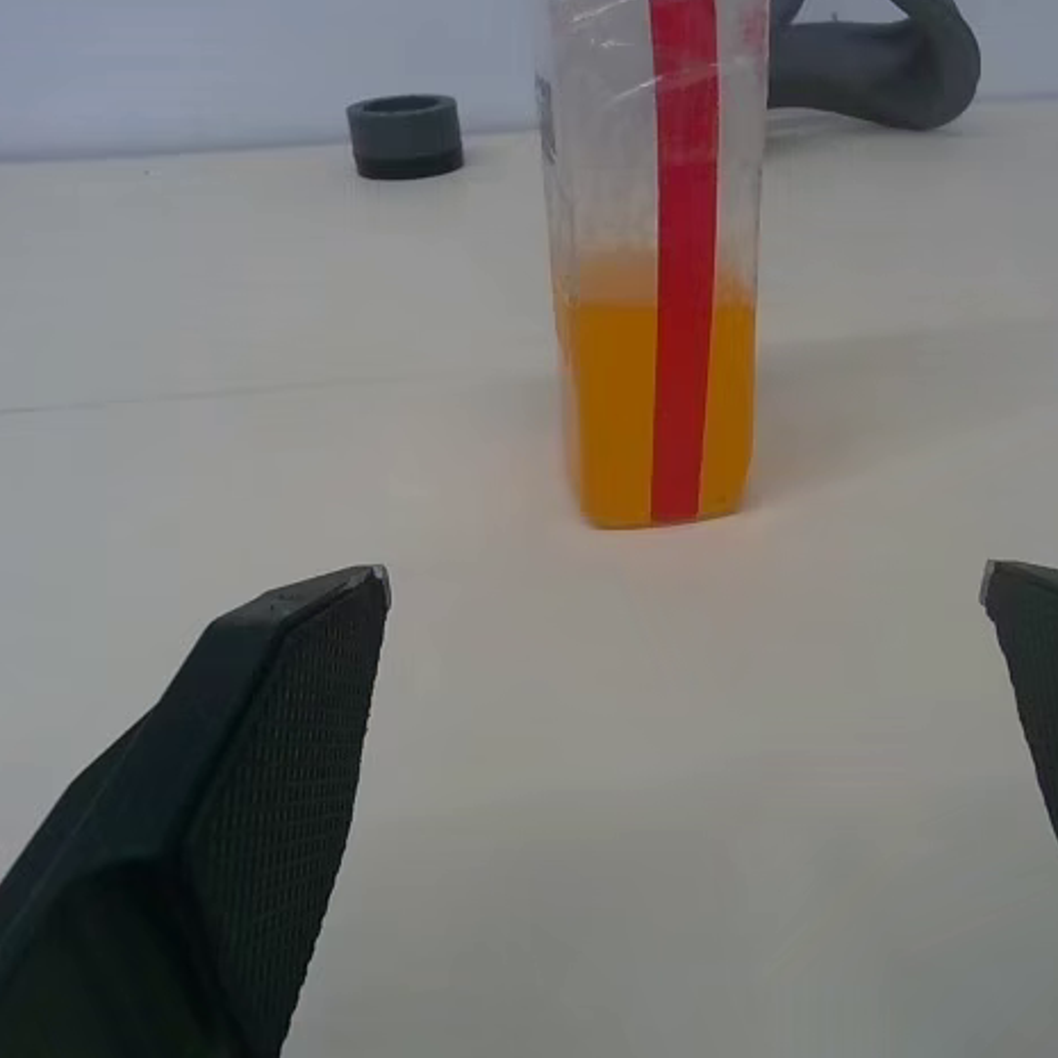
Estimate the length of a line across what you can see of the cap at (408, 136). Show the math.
Actual size: about 5.8 cm
Edge pixels: (353, 144), (457, 129)
Size in pixels = sqrt((457 - 353)^2 + (144 - 129)^2) = 105 px
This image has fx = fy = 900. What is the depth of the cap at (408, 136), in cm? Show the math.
Distance = focal length * actual size / size in pixels = 900 * 5.8 / 105 = 49.7 cm
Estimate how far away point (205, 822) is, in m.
0.061
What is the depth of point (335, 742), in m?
0.085
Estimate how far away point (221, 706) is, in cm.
6.7
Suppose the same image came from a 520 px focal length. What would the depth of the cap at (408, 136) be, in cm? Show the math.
Distance = focal length * actual size / size in pixels = 520 * 5.8 / 105 = 28.7 cm
